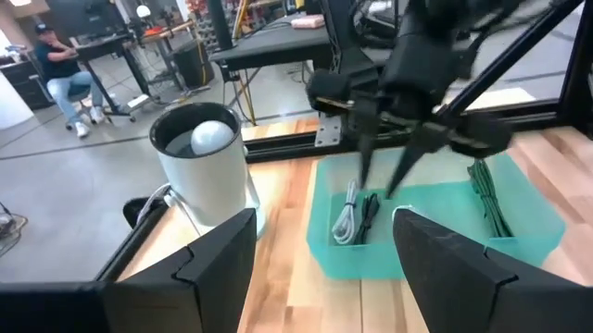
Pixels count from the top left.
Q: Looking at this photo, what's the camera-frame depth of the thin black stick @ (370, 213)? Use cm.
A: 55.2 centimeters.
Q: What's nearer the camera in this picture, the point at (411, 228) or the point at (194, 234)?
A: The point at (411, 228).
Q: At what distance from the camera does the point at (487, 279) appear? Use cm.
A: 6.1 centimeters.
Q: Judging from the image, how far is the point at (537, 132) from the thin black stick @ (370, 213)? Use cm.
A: 49.5 centimeters.
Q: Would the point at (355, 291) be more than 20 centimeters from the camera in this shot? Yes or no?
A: Yes.
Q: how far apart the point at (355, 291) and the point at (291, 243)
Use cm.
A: 16.0 centimeters.
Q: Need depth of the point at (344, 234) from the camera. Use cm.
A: 50.5 centimeters.
